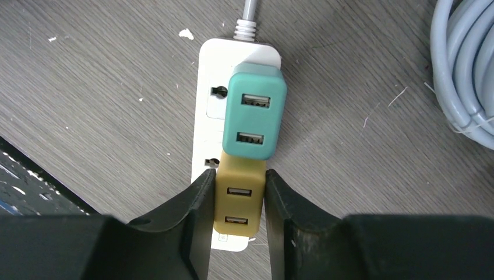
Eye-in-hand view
**Estimate from the photo: is the yellow plug @ 240,175 more than 1.6 centimetres from the gripper's fingertips in a straight line?
A: Yes
B: No**
A

**Assuming the teal plug @ 256,84 stays put, should the yellow plug @ 240,175 be carried down or up in the picture to reach it?
A: up
B: down**
A

